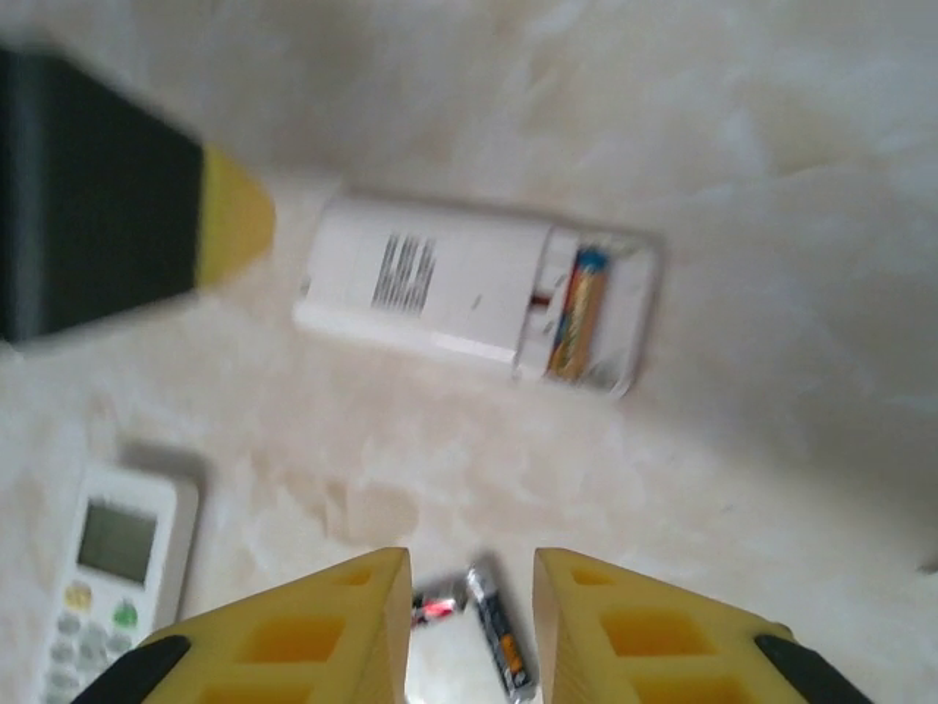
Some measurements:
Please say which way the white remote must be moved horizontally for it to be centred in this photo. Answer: right
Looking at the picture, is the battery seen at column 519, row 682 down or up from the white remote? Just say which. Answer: down
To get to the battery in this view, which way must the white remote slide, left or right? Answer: right
